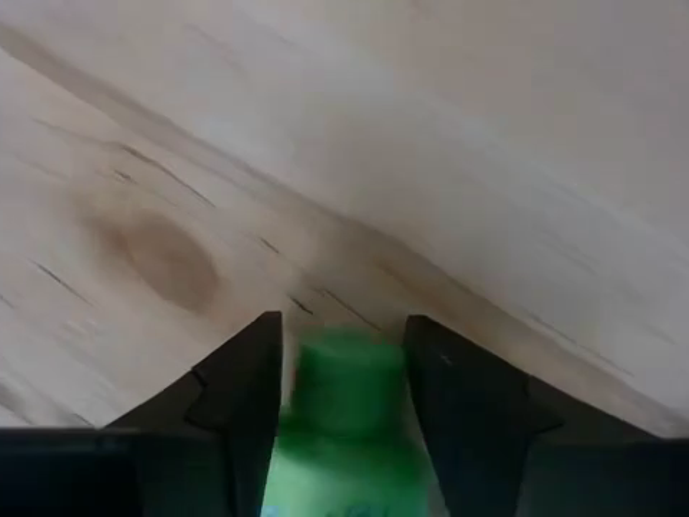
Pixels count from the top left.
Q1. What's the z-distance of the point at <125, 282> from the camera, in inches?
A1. The depth is 4.4 in.

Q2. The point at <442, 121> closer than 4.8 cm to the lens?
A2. no

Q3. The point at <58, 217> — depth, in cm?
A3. It's about 11.2 cm away.

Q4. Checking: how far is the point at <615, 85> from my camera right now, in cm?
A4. Maybe 10.9 cm.

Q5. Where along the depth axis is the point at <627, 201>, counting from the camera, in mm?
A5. I'd estimate 110 mm.

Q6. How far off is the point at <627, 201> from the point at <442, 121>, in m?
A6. 0.045 m or so.

